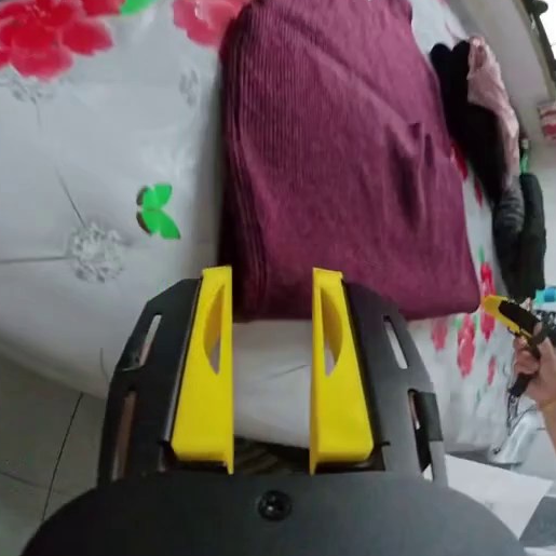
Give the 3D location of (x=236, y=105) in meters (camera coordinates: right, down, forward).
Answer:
(-0.031, -0.127, 0.201)

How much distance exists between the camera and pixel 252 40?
8.15 inches

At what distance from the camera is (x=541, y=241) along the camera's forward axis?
26.83 inches

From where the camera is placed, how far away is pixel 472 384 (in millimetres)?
552

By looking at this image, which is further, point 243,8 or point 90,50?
point 243,8

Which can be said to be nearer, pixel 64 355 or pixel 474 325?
pixel 64 355

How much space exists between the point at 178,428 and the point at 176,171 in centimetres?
16.7

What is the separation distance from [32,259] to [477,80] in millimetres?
768

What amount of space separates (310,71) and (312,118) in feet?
0.171

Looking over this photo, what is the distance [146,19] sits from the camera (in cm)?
17.1

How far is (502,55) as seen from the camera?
114.1 centimetres

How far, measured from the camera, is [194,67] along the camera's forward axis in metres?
0.197

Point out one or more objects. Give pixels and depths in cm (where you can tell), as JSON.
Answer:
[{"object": "burgundy knit vest", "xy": [343, 109]}, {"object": "white bedspread", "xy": [28, 174], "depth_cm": 13.0}]

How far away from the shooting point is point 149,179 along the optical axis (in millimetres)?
176

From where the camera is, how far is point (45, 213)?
5.37 inches

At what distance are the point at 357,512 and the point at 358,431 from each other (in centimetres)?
2.2

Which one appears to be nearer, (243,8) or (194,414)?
(194,414)

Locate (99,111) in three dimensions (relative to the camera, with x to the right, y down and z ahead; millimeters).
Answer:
(-114, -105, 156)
